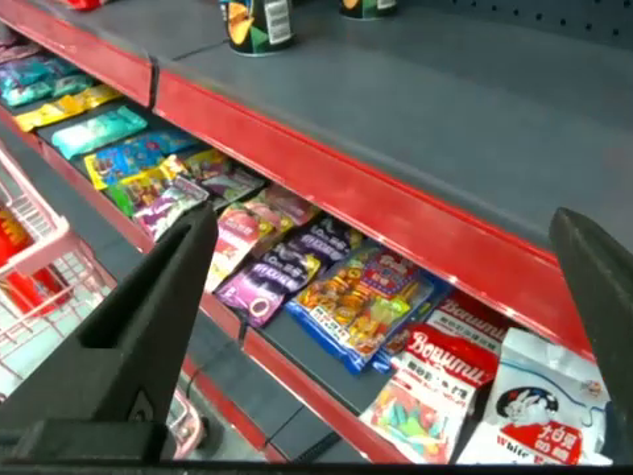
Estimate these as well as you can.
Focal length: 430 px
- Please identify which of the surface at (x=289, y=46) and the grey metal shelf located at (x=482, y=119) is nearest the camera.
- The grey metal shelf located at (x=482, y=119) is closer to the camera.
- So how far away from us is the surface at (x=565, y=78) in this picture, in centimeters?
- 36.0 centimeters, roughly.
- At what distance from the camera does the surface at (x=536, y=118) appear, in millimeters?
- Somewhere near 312 millimeters.
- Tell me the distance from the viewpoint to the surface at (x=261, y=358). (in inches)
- It's 27.2 inches away.
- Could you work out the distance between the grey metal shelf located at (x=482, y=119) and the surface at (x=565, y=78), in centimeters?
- Just about 11.4 centimeters.
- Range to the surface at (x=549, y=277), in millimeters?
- 208 millimeters from the camera.
